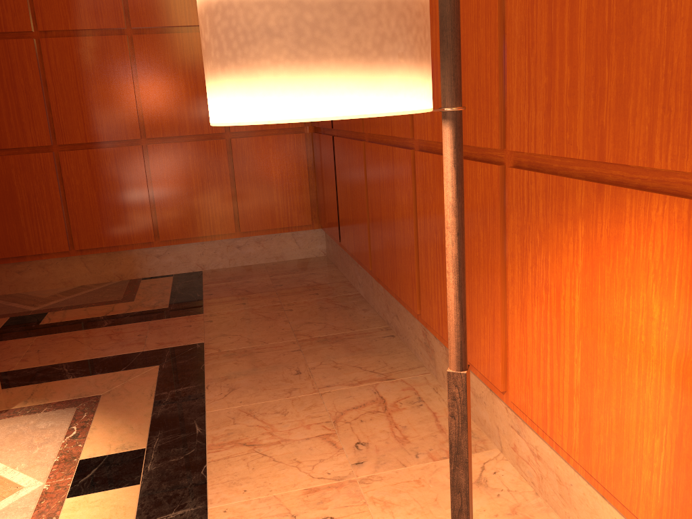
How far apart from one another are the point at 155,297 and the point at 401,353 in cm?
203

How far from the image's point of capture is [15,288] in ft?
15.0

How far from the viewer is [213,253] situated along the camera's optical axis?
488 centimetres

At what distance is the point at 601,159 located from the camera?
1.35m

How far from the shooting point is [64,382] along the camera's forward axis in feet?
9.73

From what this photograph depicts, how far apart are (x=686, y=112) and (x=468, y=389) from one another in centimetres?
65

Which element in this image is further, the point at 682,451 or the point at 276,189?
the point at 276,189

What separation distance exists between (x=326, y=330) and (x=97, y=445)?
4.58 feet

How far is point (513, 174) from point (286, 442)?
133cm

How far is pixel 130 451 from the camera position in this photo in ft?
7.60

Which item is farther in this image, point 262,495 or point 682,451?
point 262,495

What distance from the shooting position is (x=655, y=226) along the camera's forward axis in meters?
1.21

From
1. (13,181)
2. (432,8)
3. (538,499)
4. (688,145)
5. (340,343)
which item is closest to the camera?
(688,145)

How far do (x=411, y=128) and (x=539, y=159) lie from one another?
0.99 meters

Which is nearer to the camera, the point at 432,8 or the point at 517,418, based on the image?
the point at 517,418

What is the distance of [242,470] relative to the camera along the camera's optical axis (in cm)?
214

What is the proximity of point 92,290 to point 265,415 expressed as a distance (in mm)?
2581

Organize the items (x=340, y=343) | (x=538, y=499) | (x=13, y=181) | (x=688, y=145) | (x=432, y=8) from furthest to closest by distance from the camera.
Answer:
1. (x=13, y=181)
2. (x=340, y=343)
3. (x=432, y=8)
4. (x=538, y=499)
5. (x=688, y=145)

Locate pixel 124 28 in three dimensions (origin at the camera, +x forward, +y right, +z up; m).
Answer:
(4.38, -1.62, 1.51)

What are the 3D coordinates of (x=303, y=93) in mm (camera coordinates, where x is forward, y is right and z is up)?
(664, -47, 157)

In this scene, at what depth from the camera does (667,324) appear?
121 cm

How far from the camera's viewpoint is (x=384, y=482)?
6.65ft

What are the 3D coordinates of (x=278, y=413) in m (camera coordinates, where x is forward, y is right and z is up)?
(2.53, -0.29, -0.75)
